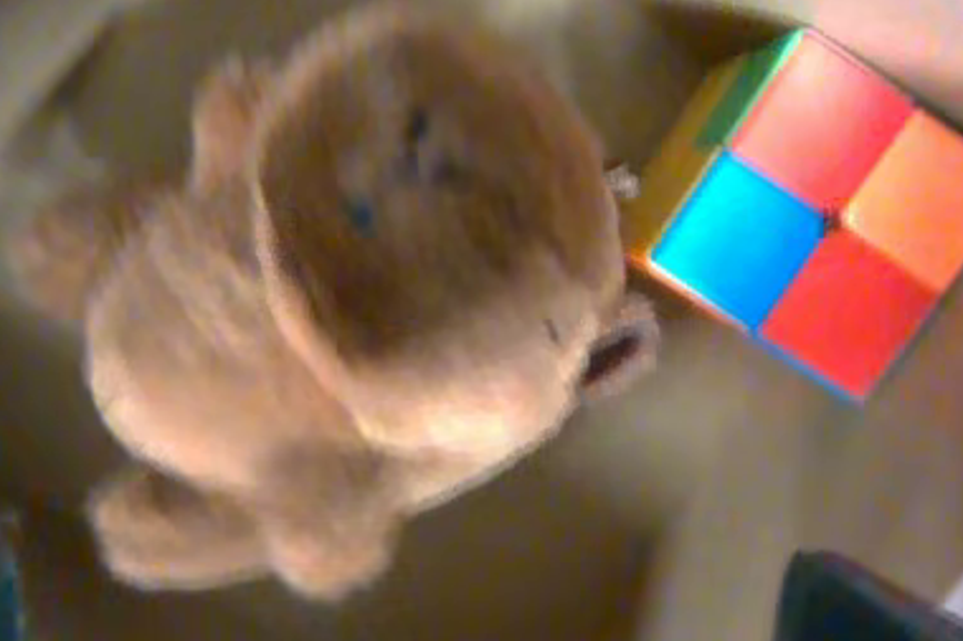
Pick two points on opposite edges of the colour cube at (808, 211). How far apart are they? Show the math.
True size: about 5.1 cm
Edge pixels: (729, 323), (895, 89)
Size in pixels = sqrt((895 - 729)^2 + (323 - 89)^2) = 287 px
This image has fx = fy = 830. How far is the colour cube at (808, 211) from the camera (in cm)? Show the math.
Depth = focal length * true size / size in pixels = 830 * 5.1 / 287 = 14.7 cm
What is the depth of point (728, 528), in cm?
18.3
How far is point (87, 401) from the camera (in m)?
0.213
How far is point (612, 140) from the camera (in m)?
0.199
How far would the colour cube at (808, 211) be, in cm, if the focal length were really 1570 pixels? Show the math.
Depth = focal length * true size / size in pixels = 1570 * 5.1 / 287 = 27.9 cm
